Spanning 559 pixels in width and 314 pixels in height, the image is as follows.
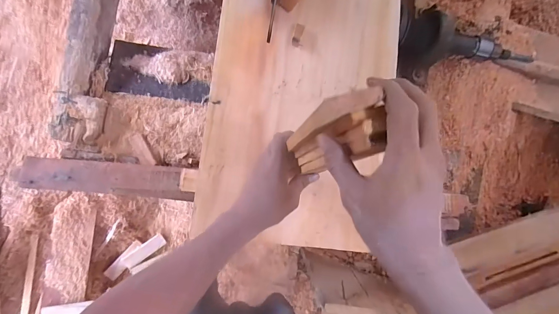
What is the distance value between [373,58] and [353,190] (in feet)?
1.609

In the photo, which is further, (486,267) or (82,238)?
(82,238)

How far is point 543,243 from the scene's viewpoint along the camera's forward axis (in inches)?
33.65

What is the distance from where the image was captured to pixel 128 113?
692 millimetres

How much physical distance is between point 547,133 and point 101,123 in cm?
150.3

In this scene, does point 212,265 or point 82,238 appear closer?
point 212,265

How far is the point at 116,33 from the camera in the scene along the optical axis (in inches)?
34.77

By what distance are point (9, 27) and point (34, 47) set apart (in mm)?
100

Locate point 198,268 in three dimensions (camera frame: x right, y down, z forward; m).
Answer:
(-0.090, 0.125, 0.355)

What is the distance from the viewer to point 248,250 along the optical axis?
46.07 inches

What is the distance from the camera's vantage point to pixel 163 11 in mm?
889

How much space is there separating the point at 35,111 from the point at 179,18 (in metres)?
0.553

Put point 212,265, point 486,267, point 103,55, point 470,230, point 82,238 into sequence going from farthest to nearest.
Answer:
point 82,238 → point 470,230 → point 486,267 → point 103,55 → point 212,265

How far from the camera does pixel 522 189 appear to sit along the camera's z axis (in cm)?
118.5

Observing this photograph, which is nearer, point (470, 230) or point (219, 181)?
point (219, 181)

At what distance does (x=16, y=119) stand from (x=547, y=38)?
163.6cm

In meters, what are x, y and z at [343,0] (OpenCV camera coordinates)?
(0.134, -0.330, 0.668)

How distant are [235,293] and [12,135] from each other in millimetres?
895

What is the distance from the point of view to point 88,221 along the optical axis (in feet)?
3.458

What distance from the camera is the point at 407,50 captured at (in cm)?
80.0

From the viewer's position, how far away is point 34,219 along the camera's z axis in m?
1.019

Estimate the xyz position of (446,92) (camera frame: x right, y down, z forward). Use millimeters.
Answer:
(460, -177, 871)

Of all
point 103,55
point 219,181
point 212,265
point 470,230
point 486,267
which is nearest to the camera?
point 212,265
